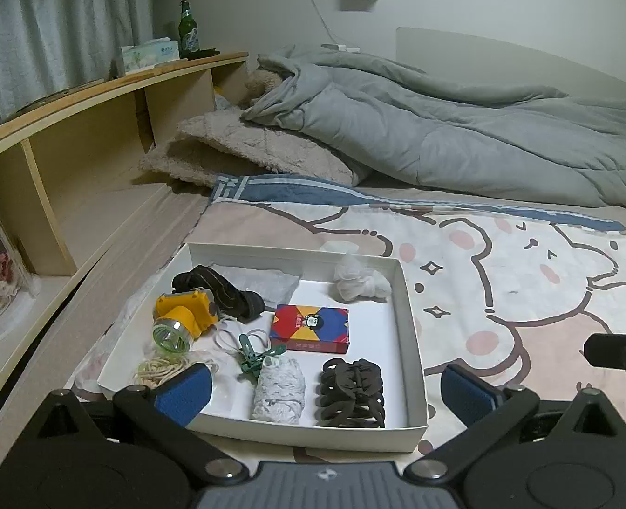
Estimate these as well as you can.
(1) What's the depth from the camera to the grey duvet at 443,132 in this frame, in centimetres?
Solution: ~80.0 centimetres
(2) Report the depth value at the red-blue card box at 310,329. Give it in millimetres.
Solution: ~395 millimetres
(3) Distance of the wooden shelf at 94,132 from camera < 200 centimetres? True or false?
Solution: True
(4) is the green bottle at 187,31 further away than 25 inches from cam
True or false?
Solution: True
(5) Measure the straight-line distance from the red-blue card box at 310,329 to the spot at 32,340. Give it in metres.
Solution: ~0.428 metres
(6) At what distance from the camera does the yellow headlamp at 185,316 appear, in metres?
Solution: ~0.374 metres
